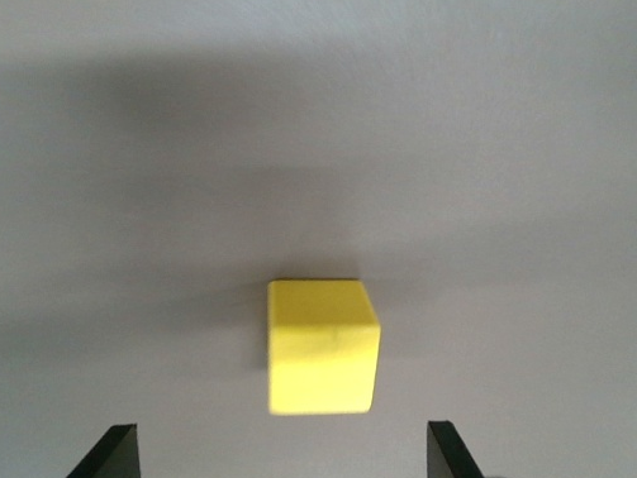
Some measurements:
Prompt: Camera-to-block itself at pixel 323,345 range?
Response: 21.4 centimeters

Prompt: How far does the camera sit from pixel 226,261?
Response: 24.7 centimeters

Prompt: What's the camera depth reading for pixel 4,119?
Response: 21.1 centimeters

